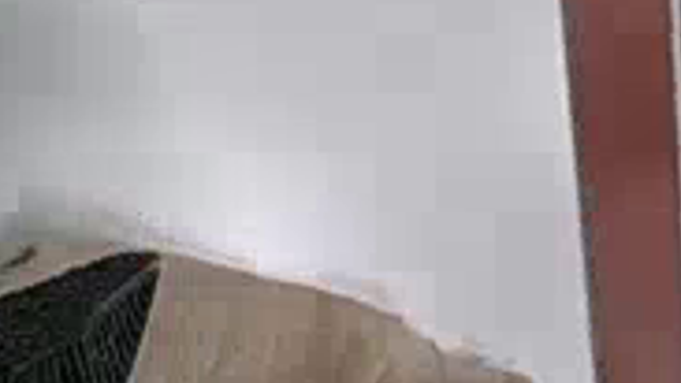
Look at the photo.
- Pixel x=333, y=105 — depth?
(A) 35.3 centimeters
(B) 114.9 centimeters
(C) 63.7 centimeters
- (A)
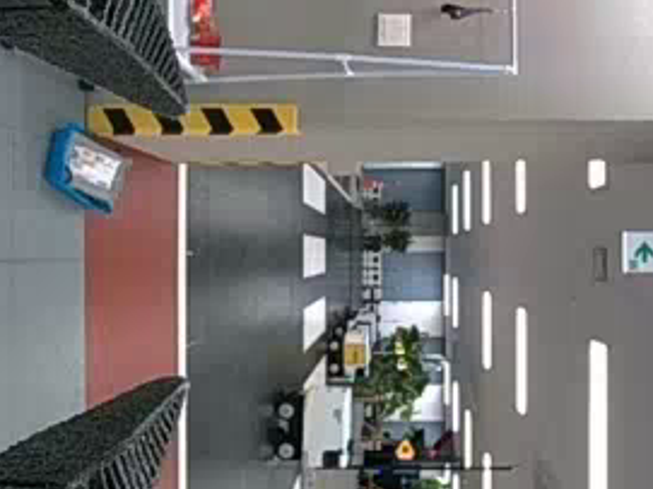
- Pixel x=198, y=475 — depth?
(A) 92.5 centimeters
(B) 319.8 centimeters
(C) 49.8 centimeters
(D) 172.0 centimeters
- (B)
